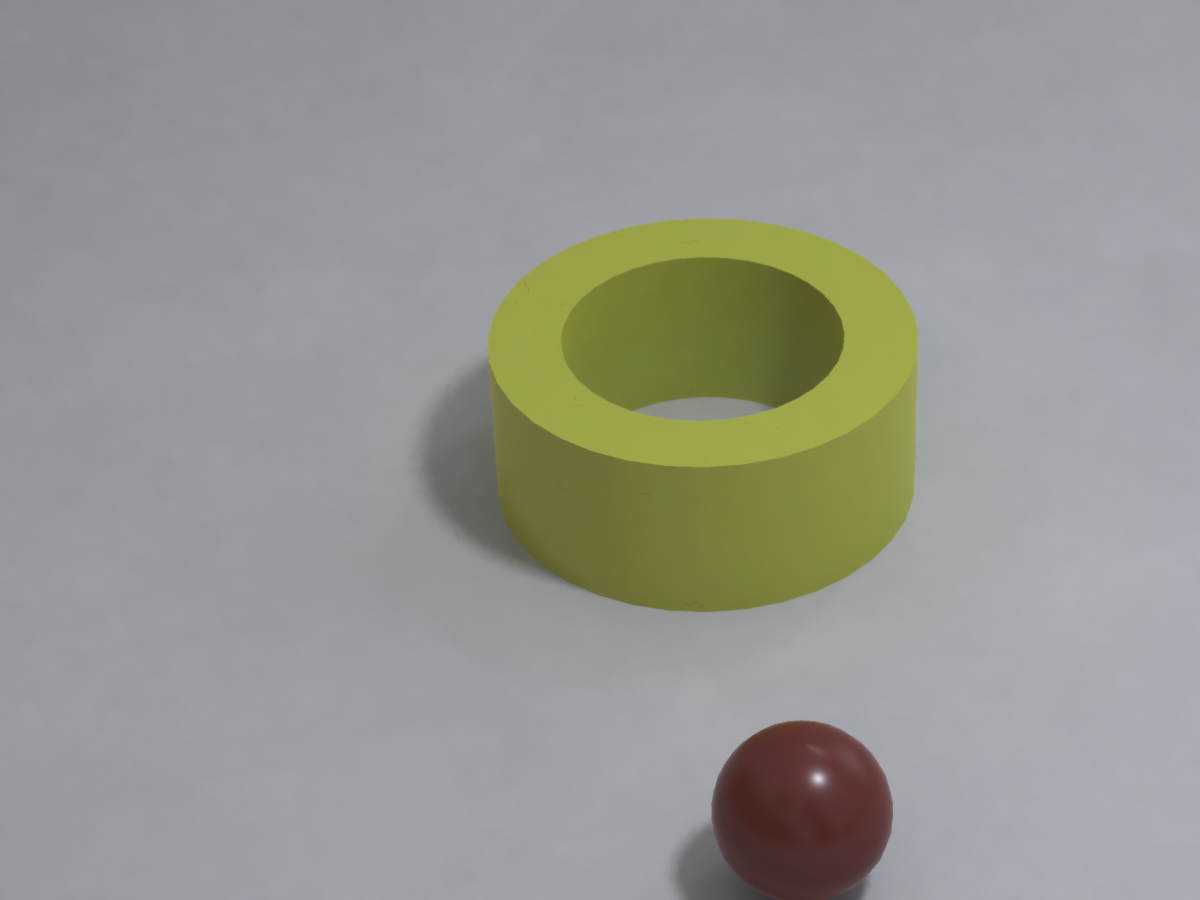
> Please determine whether the ball @ (802, 811) is closer to the camera than the surface at (1178, 8). Return a boolean.
True
> What's the distance to the surface at (673, 331) from the camera position? Round it.
~38 inches
> Depth reading at the surface at (772, 302)? Round it.
~37 inches
> Which one is closer up, the surface at (139, 835) or the surface at (862, 163)?
The surface at (139, 835)
> What is the direct line distance between the ball @ (802, 811) and the surface at (862, 163)? Round it.
~13 inches
> Give an estimate of the distance between the surface at (275, 104) and the surface at (673, 331). Round it.
~8 inches
> The surface at (576, 26) is how far from the camera? Round it.
~45 inches
